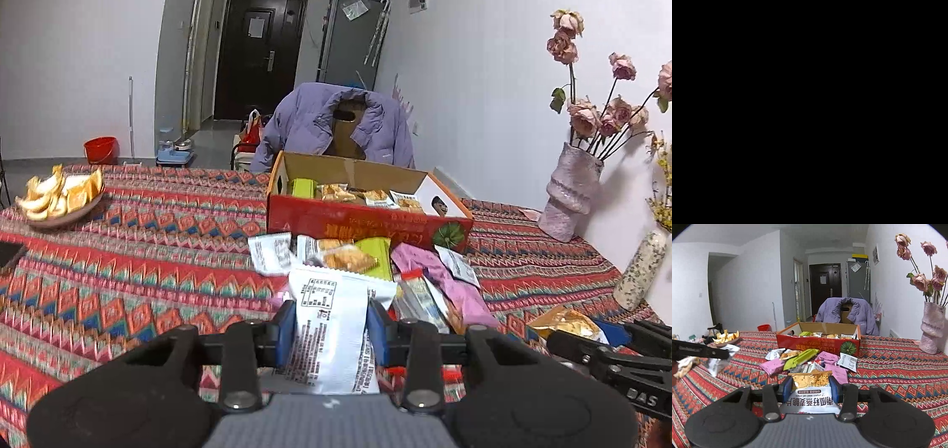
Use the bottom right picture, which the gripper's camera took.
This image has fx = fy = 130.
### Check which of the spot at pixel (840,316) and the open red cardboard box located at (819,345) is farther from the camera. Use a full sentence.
Comparing how far the spot at pixel (840,316) and the open red cardboard box located at (819,345) are from the camera, the farther is the spot at pixel (840,316).

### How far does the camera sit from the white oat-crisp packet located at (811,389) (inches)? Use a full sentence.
The distance between the lens and the white oat-crisp packet located at (811,389) is 4.6 in.

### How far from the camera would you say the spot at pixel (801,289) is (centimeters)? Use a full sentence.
In camera coordinates, the spot at pixel (801,289) has a depth of 393.7 cm.

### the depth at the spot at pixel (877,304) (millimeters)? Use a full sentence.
The camera is separated from the spot at pixel (877,304) by 2014 mm.

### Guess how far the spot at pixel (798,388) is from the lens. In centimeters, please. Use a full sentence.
From the lens, the spot at pixel (798,388) is about 11.9 cm away.

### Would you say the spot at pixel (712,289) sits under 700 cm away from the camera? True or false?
true

